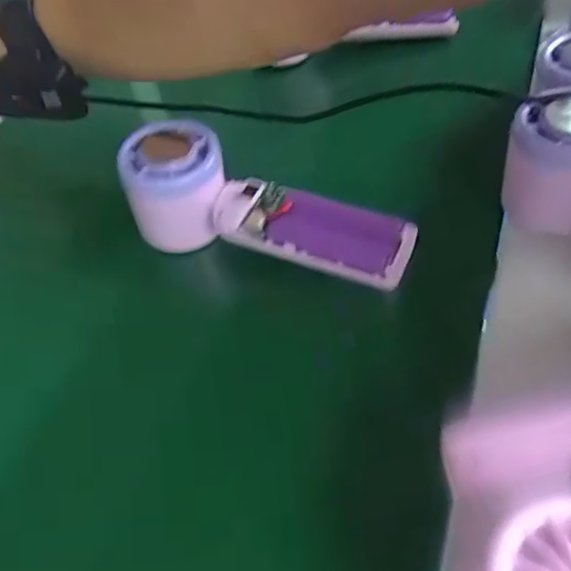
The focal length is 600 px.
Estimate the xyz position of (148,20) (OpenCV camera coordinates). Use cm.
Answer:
(-8.9, -17.1, 38.7)

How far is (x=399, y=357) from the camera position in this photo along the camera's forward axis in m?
0.502

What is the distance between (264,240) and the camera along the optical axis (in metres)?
0.318

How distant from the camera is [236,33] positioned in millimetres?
402

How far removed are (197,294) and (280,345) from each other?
0.085m

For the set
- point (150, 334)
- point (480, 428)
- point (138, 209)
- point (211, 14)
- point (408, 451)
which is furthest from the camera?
point (408, 451)

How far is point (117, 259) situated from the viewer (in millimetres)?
462

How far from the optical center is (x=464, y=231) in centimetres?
43.9

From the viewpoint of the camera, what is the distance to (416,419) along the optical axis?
52.5cm

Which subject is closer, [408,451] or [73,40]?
[73,40]

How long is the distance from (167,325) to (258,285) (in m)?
0.084

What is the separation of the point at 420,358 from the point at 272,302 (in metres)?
0.136

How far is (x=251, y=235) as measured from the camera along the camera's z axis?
1.051 feet

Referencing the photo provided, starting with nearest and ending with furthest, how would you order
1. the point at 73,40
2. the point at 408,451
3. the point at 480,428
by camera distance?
1. the point at 480,428
2. the point at 73,40
3. the point at 408,451

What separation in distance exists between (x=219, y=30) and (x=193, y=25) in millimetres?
19

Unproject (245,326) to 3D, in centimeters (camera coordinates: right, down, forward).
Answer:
(-3.2, 3.3, 48.2)

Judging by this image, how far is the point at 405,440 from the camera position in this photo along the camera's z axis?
53.0cm

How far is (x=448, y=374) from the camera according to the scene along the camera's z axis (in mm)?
504

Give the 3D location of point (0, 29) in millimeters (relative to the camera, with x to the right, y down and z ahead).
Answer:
(-169, -152, 355)

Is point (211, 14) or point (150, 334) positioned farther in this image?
point (150, 334)

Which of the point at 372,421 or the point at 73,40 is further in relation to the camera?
the point at 372,421

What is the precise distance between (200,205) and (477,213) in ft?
0.690
